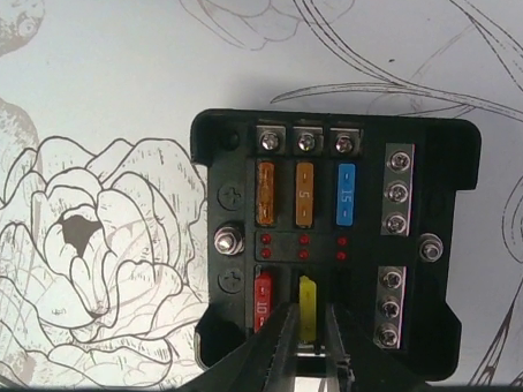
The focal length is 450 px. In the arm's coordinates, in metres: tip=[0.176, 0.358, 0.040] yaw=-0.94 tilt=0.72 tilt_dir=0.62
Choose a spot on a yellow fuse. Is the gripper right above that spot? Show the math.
Yellow fuse: pixel (308, 294)
Where the gripper would land: (301, 311)
Offset right in the image ~ 0.003 m
Offset up in the image ~ 0.007 m
Image right, in the arm's axes = (cos(yaw), sin(yaw)) = (cos(-0.94), sin(-0.94)) = (0.590, -0.808)
Image up, in the arm's axes = (-sin(yaw), cos(yaw)) = (0.808, 0.590)
Move = offset right * image right + offset up * image up = 0.003 * (0.590, -0.808) + 0.007 * (0.808, 0.590) = (0.007, 0.002) m
New position = tip + move = (0.176, 0.358) + (0.007, 0.002) = (0.183, 0.360) m
Length of the move = sqrt(0.007**2 + 0.002**2) = 0.007 m
Lined up (within 0.02 m)? 0.007 < 0.02, so yes
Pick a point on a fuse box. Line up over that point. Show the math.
Fuse box: pixel (436, 210)
Where the gripper would land: (301, 311)
Offset right in the image ~ 0.046 m
Offset up in the image ~ 0.034 m
Image right, in the arm's axes = (cos(yaw), sin(yaw)) = (cos(-0.94), sin(-0.94)) = (0.590, -0.808)
Image up, in the arm's axes = (-sin(yaw), cos(yaw)) = (0.808, 0.590)
Move = offset right * image right + offset up * image up = 0.046 * (0.590, -0.808) + 0.034 * (0.808, 0.590) = (0.055, -0.017) m
New position = tip + move = (0.176, 0.358) + (0.055, -0.017) = (0.231, 0.341) m
Length of the move = sqrt(0.055**2 + (-0.017)**2) = 0.058 m
Already lined up (within 0.02 m)? 0.058 >= 0.02, so no
